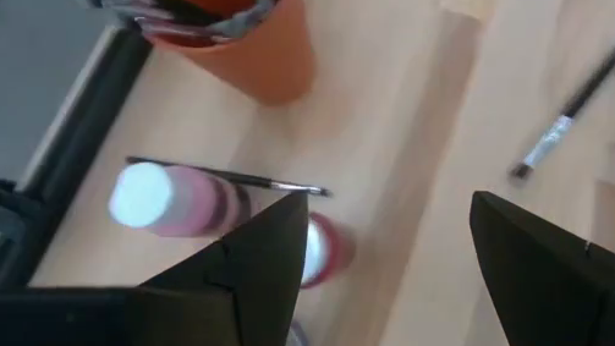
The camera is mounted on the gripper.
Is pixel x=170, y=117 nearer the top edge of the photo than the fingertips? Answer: yes
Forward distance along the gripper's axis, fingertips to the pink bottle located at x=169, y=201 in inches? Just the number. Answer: 2
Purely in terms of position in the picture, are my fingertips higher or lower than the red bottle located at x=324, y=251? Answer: higher
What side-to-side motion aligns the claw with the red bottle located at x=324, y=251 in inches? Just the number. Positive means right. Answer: -1
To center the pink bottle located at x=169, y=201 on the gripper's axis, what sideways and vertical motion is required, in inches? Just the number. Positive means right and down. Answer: -3, 1
